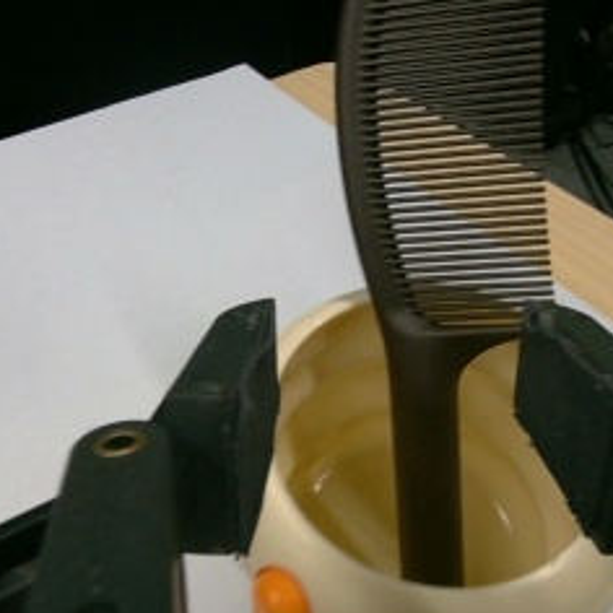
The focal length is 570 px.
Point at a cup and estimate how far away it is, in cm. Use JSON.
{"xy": [538, 575], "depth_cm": 11.0}
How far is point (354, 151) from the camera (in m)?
0.115
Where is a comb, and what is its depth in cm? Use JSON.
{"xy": [440, 58], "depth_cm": 10.4}
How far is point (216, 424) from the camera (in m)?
0.068
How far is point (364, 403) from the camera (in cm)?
19.7
